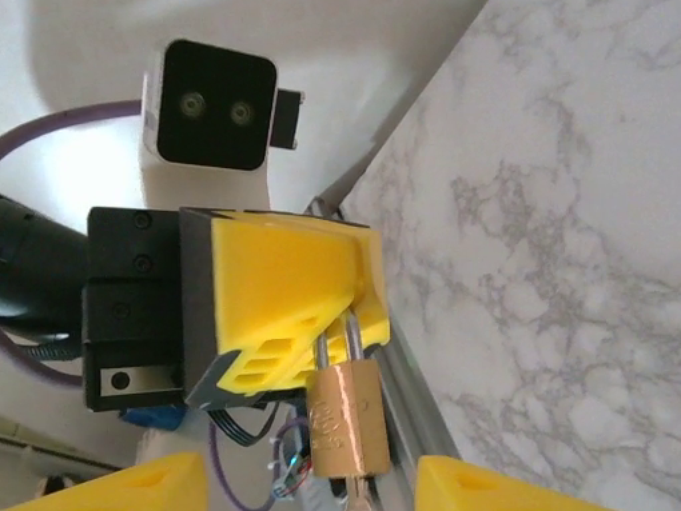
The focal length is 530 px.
How far to the left or right of where the gripper is pointing is the brass lock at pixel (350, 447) (cm)? right by 0.8
Tell me the distance from the camera to the brass lock. Measure in cm. Just the number. 11.1
